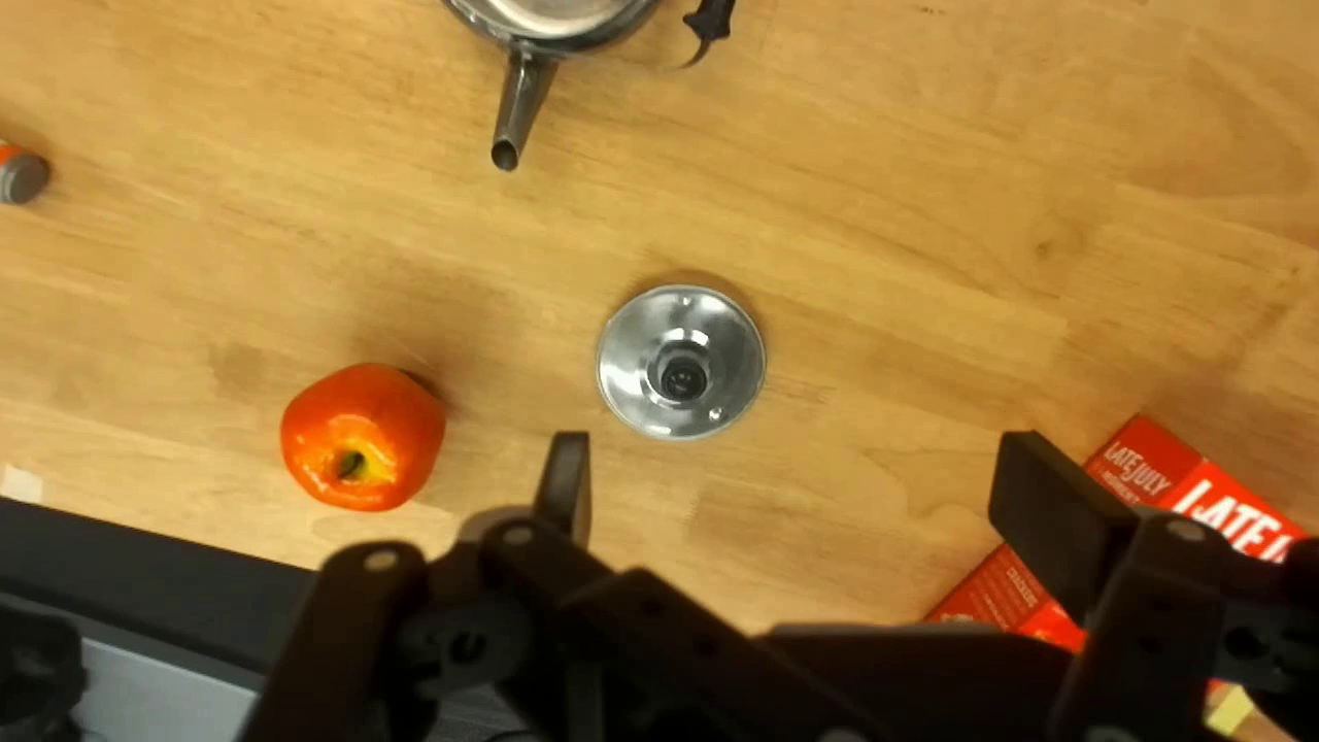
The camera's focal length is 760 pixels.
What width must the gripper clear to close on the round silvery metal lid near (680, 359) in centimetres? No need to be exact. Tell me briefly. Something like 9 centimetres.
